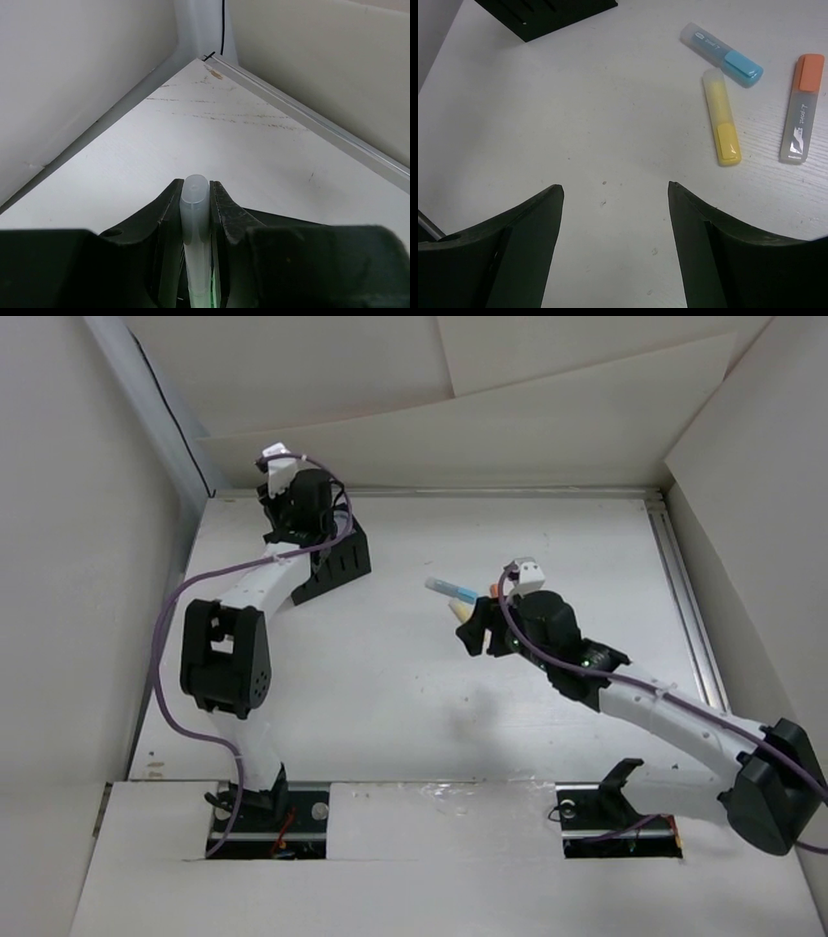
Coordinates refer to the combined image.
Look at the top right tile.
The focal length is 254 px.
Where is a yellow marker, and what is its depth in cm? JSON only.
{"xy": [720, 118], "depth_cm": 28.7}
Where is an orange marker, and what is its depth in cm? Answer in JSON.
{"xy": [801, 109], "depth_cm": 25.8}
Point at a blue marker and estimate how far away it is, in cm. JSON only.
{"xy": [722, 54], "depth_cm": 30.0}
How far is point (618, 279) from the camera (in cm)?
30.8
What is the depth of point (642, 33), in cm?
36.8
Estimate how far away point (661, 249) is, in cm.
29.5
